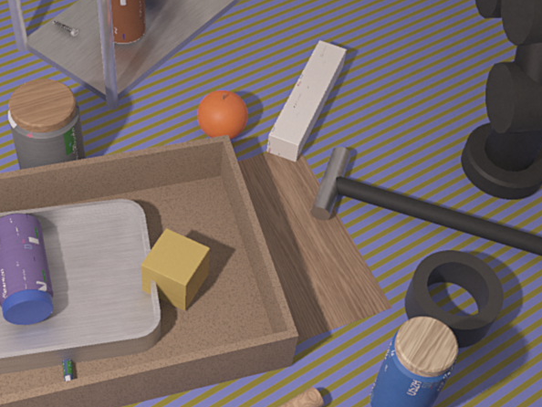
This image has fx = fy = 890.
Comparing the box at (x=306, y=101) and the jar at (x=45, y=124), the more distant object is the box.
Measured from the camera, the closer of the spot at pixel (x=131, y=111) and the spot at pixel (x=492, y=359) is the spot at pixel (x=492, y=359).
The hammer at (x=422, y=210) lies at roughly 116.7 centimeters from the camera.
Looking through the camera, the spot at pixel (x=401, y=402) is about 95.1 centimeters away.
